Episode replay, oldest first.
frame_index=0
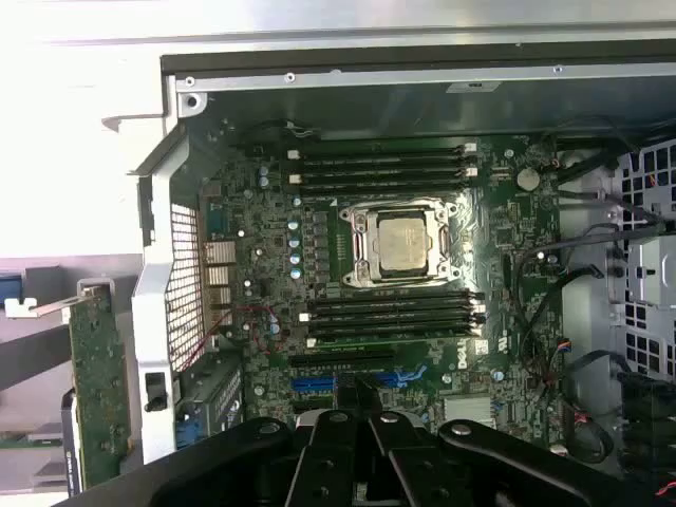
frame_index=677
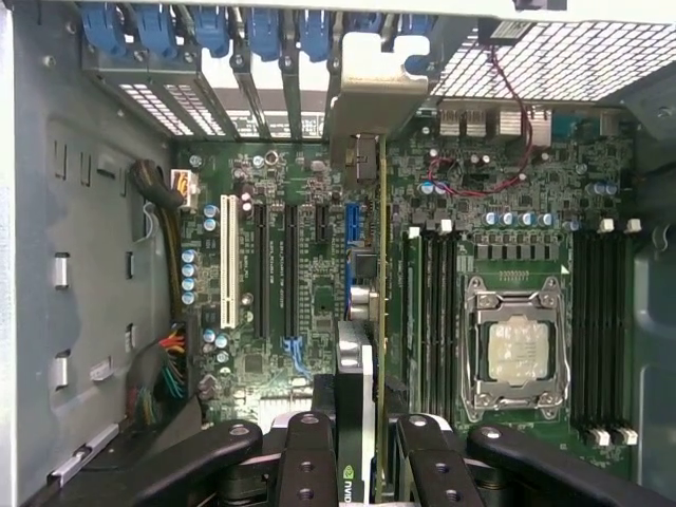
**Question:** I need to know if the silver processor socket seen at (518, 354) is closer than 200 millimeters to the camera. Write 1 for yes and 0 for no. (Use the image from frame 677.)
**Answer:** 0

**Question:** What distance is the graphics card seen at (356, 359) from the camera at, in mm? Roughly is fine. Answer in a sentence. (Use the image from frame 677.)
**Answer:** The range from the camera to the graphics card seen at (356, 359) is 127 millimeters.

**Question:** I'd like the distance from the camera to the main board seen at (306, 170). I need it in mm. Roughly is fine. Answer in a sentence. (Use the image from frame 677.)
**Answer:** The main board seen at (306, 170) lies at roughly 284 millimeters from the camera.

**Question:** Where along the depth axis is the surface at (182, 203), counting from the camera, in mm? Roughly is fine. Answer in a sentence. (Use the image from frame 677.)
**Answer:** Looking through the camera, the surface at (182, 203) is about 240 millimeters away.

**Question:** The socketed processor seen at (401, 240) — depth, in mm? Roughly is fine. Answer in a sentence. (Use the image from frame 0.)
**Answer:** In camera coordinates, the socketed processor seen at (401, 240) has a depth of 354 millimeters.

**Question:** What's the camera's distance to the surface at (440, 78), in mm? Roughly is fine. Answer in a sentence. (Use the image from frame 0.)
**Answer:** As far as I can tell, the surface at (440, 78) is 208 millimeters from the camera.

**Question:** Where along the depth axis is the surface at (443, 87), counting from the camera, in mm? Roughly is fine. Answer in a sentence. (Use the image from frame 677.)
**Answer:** Relative to the camera, the surface at (443, 87) sits at a depth of 237 millimeters.

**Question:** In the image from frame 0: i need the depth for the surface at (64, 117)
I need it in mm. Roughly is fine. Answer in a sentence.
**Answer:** Seen from the camera, the surface at (64, 117) lies at a depth of 369 millimeters.

